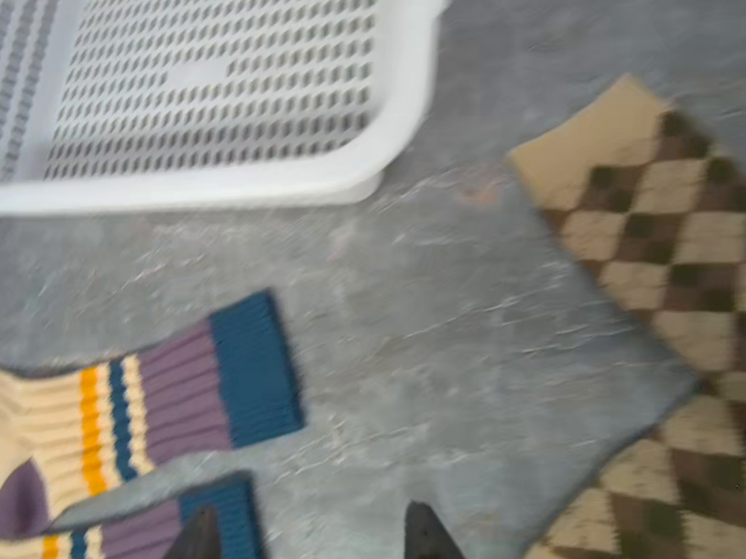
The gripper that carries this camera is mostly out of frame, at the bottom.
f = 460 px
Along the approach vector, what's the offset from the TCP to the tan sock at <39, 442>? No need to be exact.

Roughly 16 cm.

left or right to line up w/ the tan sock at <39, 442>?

Left.

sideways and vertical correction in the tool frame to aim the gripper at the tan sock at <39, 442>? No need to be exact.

Left 18 cm, then down 14 cm.

